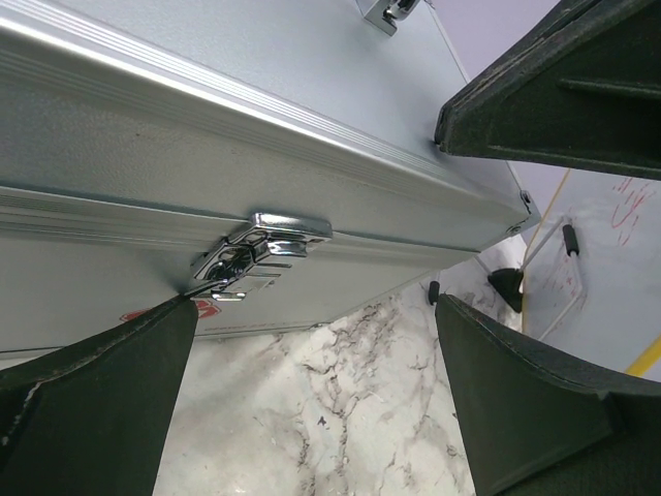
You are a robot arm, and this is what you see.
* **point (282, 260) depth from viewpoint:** 12.5cm.
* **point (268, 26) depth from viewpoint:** 10.4cm.
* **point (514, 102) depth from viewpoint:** 11.8cm.
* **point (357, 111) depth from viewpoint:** 11.5cm.
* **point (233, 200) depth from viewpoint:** 10.8cm.
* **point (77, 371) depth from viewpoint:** 8.1cm.
